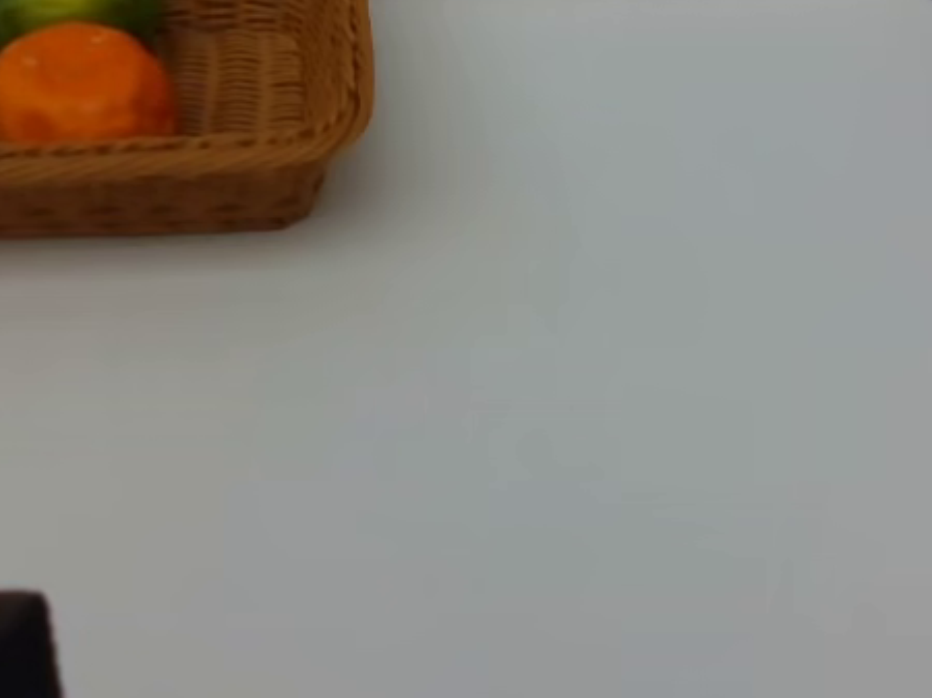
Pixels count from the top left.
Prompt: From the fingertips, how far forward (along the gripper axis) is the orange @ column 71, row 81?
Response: 0.403 m

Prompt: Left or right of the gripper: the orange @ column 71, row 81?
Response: left

